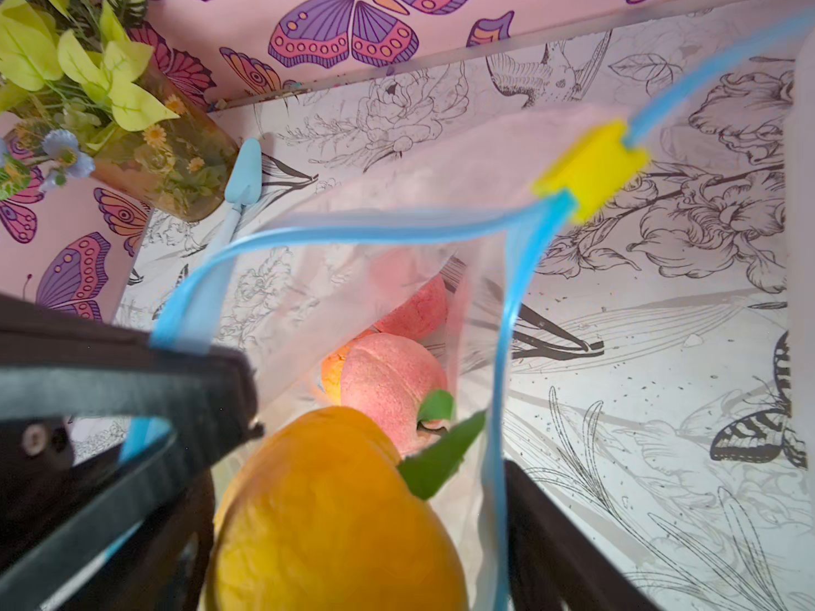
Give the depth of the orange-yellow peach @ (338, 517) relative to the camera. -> 7.6 centimetres
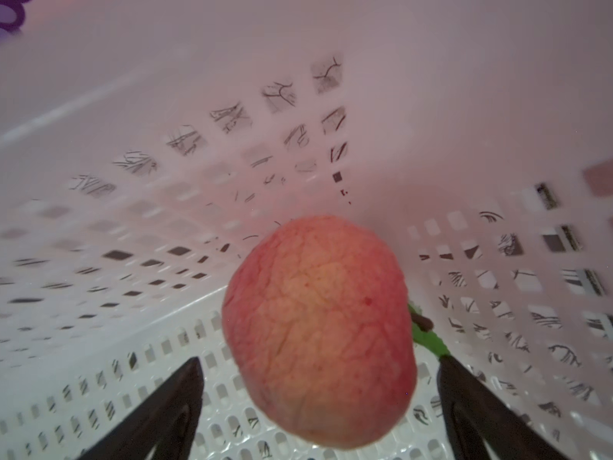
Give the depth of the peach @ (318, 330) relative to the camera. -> 7.0 centimetres
